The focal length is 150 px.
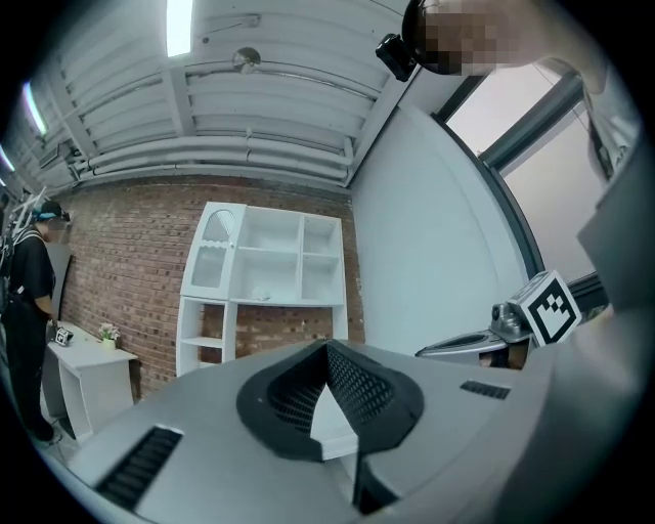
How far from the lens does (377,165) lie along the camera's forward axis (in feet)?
4.227

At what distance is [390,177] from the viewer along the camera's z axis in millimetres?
1114

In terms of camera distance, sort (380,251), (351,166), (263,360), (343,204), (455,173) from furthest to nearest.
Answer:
(343,204), (351,166), (380,251), (455,173), (263,360)

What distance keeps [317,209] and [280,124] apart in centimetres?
99.3

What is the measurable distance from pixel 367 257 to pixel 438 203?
2.459 ft

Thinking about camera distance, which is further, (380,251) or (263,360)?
(380,251)

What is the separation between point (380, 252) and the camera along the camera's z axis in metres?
1.204

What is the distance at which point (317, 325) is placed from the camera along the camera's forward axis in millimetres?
1181

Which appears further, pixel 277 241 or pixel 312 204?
pixel 312 204

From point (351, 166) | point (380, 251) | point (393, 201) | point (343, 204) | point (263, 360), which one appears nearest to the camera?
point (263, 360)

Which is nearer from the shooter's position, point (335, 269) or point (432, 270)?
point (432, 270)

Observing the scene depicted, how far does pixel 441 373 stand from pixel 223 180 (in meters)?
1.970

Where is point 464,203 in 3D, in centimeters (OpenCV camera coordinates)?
(64.9, -28.4, 57.1)

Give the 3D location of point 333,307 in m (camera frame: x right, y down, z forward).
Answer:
(0.039, 0.354, 1.180)

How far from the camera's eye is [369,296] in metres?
1.279

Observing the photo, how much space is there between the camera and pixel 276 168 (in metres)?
1.393

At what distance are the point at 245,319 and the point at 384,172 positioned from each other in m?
1.640

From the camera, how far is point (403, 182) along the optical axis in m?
0.976

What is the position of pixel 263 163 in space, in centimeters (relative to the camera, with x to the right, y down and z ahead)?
(-61.4, -94.5, 125.9)

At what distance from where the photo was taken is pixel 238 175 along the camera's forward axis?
1411 mm

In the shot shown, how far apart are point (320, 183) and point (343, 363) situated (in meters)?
1.854

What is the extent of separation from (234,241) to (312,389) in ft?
3.270

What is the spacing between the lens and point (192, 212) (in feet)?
3.743
